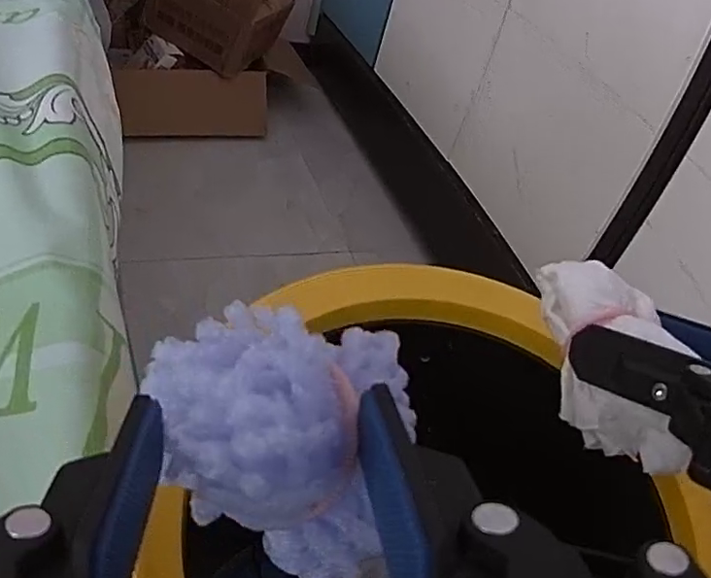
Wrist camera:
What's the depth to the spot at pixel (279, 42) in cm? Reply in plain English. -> Relative to the camera, the spot at pixel (279, 42) sits at a depth of 149.1 centimetres.
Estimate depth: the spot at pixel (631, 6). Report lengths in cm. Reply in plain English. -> Measured from the camera, the spot at pixel (631, 6) is 65.8 centimetres away.
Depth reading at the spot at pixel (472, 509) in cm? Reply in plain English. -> The distance between the lens and the spot at pixel (472, 509) is 8.4 centimetres.
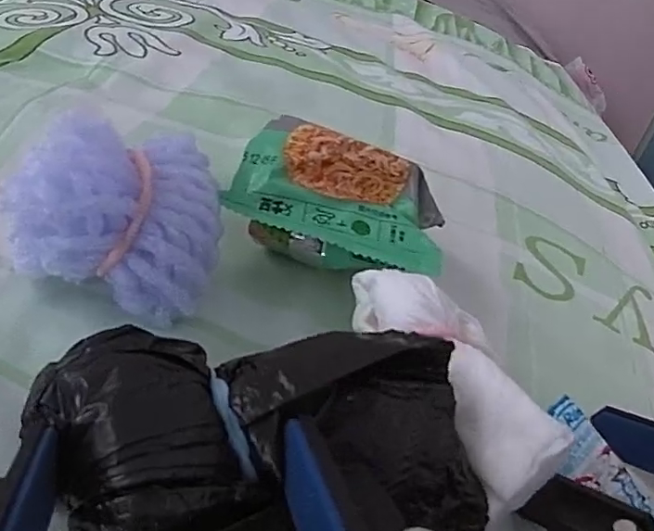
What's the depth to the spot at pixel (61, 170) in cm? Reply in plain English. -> Relative to the camera, the spot at pixel (61, 170) sits at a depth of 13.7 centimetres.
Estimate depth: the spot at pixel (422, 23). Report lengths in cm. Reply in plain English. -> Measured from the camera, the spot at pixel (422, 23) is 62.7 centimetres away.
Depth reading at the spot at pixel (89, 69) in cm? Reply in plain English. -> The distance between the lens and the spot at pixel (89, 69) is 29.2 centimetres.
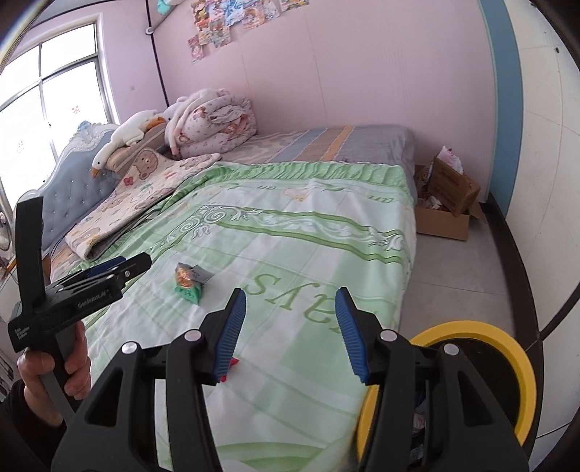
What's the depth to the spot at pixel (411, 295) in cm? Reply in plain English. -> Relative to the camera, the spot at pixel (411, 295) sits at a depth of 87.2 centimetres.
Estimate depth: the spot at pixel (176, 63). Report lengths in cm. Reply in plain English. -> Measured from the camera, the spot at pixel (176, 63) is 155.3 centimetres away.
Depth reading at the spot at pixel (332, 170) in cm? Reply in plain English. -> The distance between the lens and the spot at pixel (332, 170) is 70.8 centimetres.
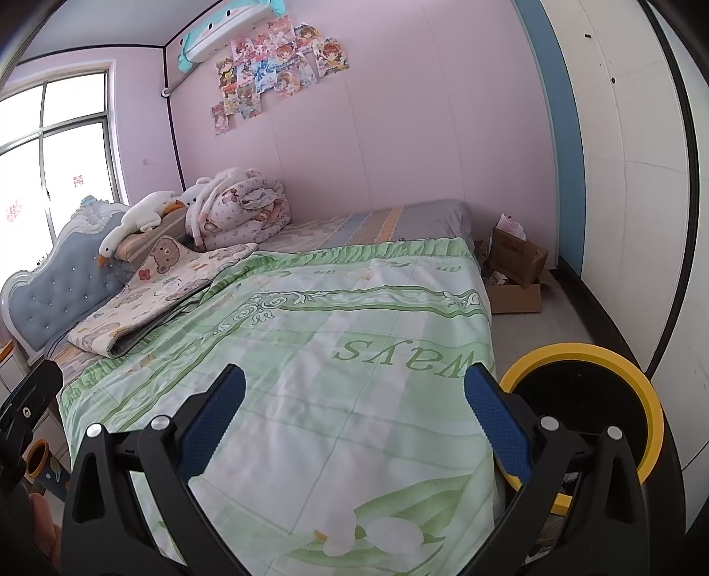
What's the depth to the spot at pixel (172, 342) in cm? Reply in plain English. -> Relative to the camera, the spot at pixel (172, 342) sits at a depth of 57.8 centimetres.
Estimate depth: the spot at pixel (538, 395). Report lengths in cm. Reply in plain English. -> Measured from the camera, the spot at pixel (538, 395) is 33.8 centimetres away.
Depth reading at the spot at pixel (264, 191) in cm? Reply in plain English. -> The distance between the lens and the spot at pixel (264, 191) is 157.8 centimetres.
